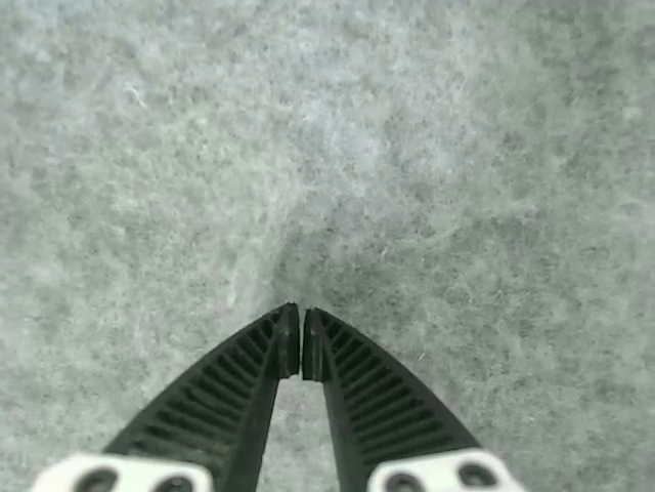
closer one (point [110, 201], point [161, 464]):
point [161, 464]
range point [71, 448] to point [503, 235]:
14 centimeters
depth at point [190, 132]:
13 centimeters
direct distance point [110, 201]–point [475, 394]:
12 centimeters
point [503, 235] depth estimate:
13 centimeters
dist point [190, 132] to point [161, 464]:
9 centimeters
